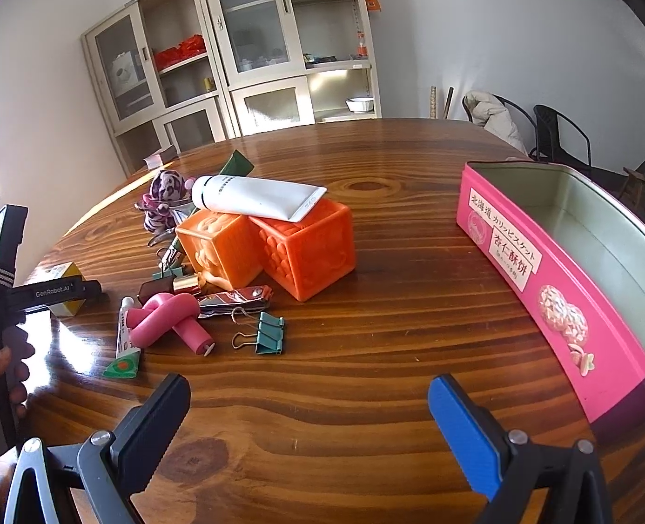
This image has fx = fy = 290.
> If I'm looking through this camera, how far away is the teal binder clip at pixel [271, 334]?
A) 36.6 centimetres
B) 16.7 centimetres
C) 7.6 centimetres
B
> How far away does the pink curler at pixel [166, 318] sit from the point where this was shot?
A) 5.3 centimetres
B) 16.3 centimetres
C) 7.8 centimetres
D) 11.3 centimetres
B
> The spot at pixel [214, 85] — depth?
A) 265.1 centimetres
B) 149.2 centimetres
B
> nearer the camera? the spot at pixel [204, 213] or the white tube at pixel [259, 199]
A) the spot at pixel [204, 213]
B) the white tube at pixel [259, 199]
B
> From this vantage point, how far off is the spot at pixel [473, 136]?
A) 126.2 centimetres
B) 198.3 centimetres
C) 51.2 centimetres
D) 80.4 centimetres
C
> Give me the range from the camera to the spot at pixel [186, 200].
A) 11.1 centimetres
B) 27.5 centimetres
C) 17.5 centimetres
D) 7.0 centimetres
B
